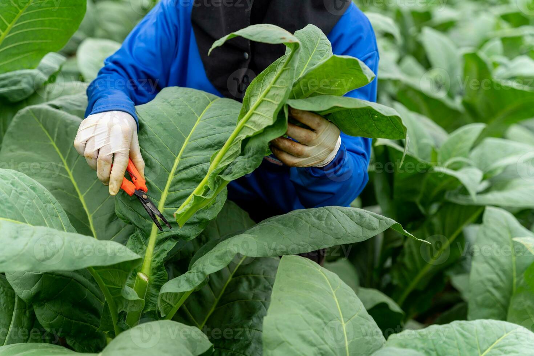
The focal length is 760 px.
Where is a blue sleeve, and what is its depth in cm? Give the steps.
Position in the image: (351, 148)
Endpoints: (330, 204), (363, 15)
Size in pixels = √((363 − 330)² + (204 − 15)²) = 192 px
True size ≈ 43.9 cm
Depth = focal length × true size / size in pixels = 760 × 43.9 / 192 = 173.8 cm
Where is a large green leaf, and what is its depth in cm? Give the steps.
Position in the image: (280, 243)
Endpoints: (162, 287), (391, 219)
Size in pixels = √((391 − 162)² + (287 − 219)²) = 239 px
True size ≈ 45.7 cm
Depth = focal length × true size / size in pixels = 760 × 45.7 / 239 = 145.3 cm
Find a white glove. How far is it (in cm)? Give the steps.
Position in the image: (109, 146)
Endpoints: (100, 113), (120, 187)
Size in pixels = √((120 − 100)² + (187 − 113)²) = 77 px
True size ≈ 15.7 cm
Depth = focal length × true size / size in pixels = 760 × 15.7 / 77 = 155.0 cm
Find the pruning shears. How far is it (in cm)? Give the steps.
Position in the image: (141, 194)
Endpoints: (128, 158), (163, 230)
Size in pixels = √((163 − 128)² + (230 − 158)²) = 80 px
True size ≈ 16.1 cm
Depth = focal length × true size / size in pixels = 760 × 16.1 / 80 = 153.0 cm
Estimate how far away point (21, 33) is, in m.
1.81
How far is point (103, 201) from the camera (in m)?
1.74
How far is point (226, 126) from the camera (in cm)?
162.6
